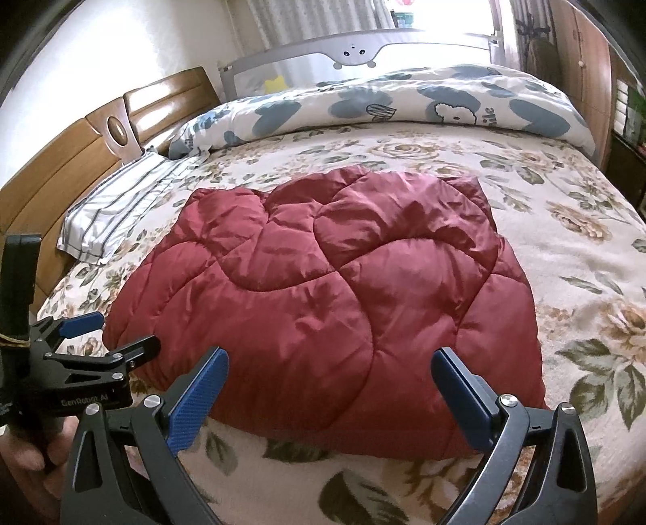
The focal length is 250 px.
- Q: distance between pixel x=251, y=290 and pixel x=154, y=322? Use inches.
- 4.5 inches
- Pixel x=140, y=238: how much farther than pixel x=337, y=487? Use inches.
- 16.1 inches
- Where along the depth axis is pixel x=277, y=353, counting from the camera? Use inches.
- 6.2 inches
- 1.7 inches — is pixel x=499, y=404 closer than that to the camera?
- No
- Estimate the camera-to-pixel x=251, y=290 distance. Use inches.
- 7.7 inches
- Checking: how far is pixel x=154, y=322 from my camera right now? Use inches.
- 7.8 inches
